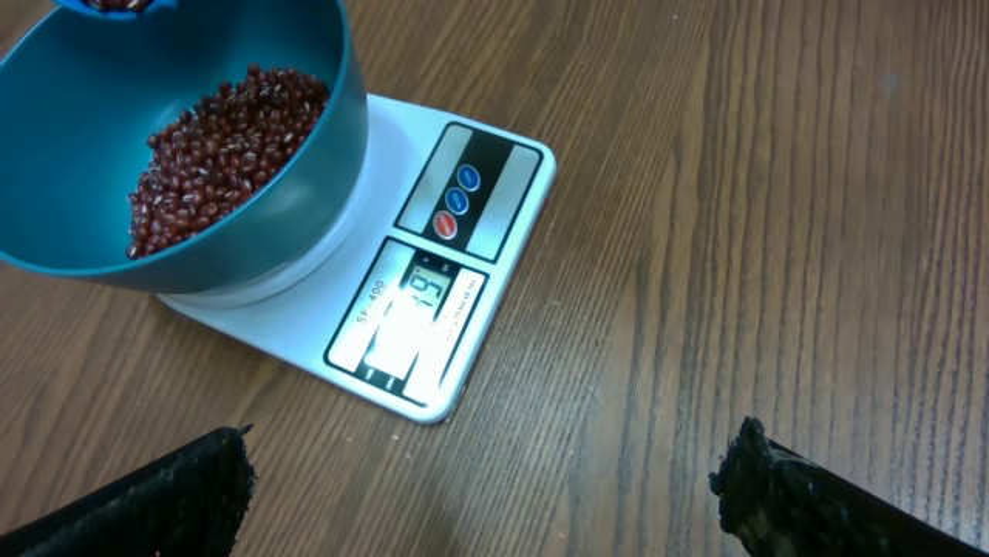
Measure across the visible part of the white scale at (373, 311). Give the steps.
Actual size: about 15.0 cm
Opposite edges: (300, 367), (419, 107)
Apparent size = sqrt((419 - 300)^2 + (367 - 107)^2) = 286 px
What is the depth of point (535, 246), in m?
0.256
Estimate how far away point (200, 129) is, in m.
0.261
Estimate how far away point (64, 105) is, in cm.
23.7
